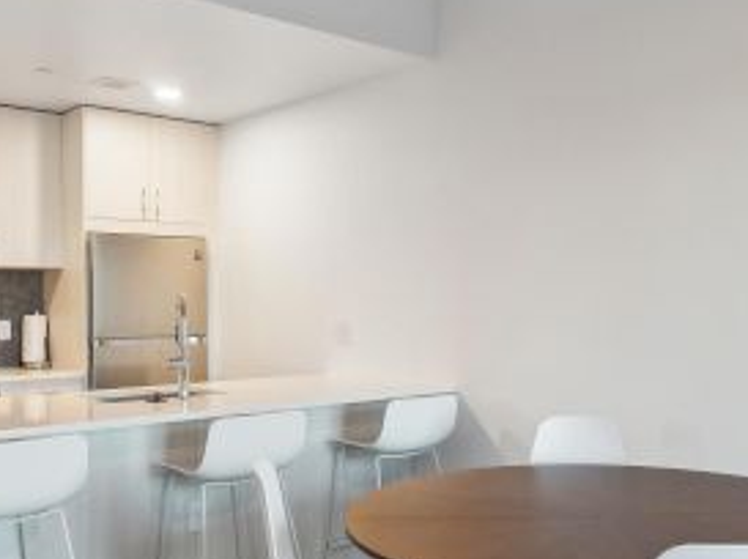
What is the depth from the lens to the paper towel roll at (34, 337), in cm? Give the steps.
Opposite edges: (34, 312), (33, 369)
True span across the view ~ 33.1 cm
Span in pixels = sqrt((34 - 33)**2 + (369 - 312)**2) = 57 px
Focal length ~ 890 px
Distance from the camera = focal length * true span / span in pixels = 890 * 33.1 / 57 = 516.8 cm
